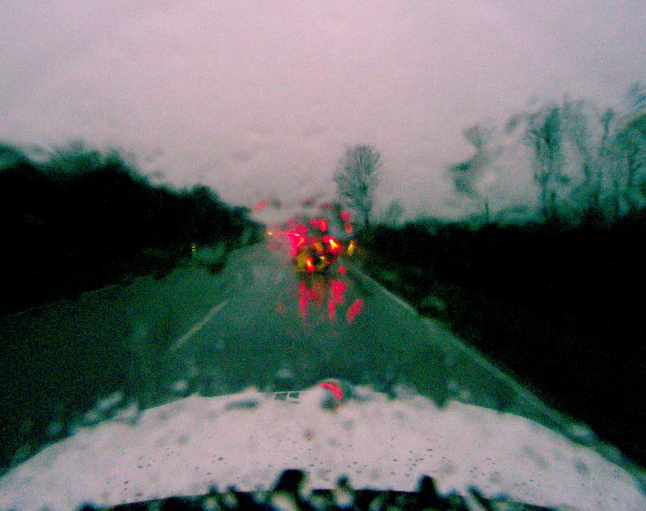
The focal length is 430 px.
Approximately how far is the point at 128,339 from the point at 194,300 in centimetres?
363

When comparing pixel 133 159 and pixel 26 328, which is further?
pixel 133 159

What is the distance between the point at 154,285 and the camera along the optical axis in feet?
41.1

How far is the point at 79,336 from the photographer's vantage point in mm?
6346

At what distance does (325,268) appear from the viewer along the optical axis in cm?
1631

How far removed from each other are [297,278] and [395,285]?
17.6 feet

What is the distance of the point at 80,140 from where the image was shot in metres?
23.4

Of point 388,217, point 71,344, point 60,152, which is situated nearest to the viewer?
point 71,344

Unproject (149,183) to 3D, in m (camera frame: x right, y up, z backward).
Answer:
(-11.32, 4.64, -27.42)

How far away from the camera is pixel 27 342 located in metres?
6.02

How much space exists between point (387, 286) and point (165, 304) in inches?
233

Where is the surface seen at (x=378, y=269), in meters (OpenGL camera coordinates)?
(2.08, -0.49, -16.24)

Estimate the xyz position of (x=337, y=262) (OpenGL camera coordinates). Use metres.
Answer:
(0.56, -0.24, -16.30)

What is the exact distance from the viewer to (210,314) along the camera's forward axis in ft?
26.0

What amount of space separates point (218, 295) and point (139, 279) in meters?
5.73

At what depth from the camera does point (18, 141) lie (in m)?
17.8

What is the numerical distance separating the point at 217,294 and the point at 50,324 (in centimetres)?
383

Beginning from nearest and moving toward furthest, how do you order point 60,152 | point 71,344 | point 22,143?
1. point 71,344
2. point 22,143
3. point 60,152

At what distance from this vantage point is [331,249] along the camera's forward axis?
1637cm

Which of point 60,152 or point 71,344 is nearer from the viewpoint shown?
point 71,344

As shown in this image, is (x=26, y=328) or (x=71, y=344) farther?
(x=26, y=328)

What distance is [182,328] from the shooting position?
698 cm

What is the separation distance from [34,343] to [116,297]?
169 inches
